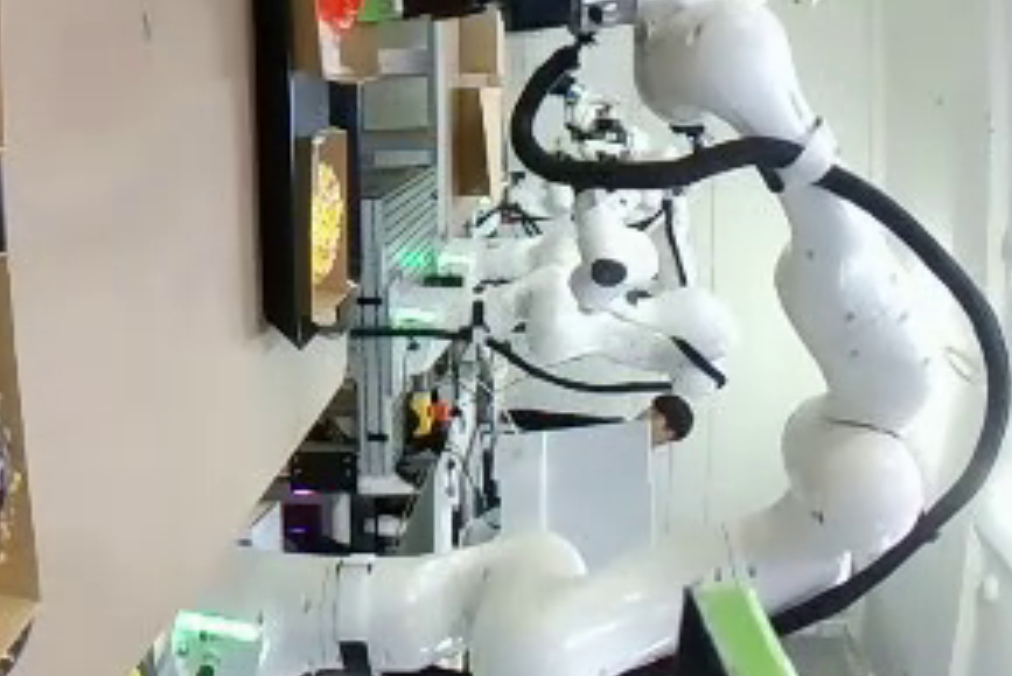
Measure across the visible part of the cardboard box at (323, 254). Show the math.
True size ≈ 16.0 cm
Edges: (323, 131), (323, 323)
Size in the image = 323 - 131 = 192 px
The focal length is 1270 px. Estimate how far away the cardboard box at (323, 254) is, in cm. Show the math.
Depth = focal length × true size / size in the image = 1270 × 16.0 / 192 = 105.8 cm
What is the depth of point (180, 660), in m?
1.118
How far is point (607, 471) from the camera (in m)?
2.887
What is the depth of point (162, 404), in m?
0.755
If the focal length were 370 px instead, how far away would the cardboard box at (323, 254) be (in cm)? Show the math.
Depth = focal length × true size / size in the image = 370 × 16.0 / 192 = 30.8 cm
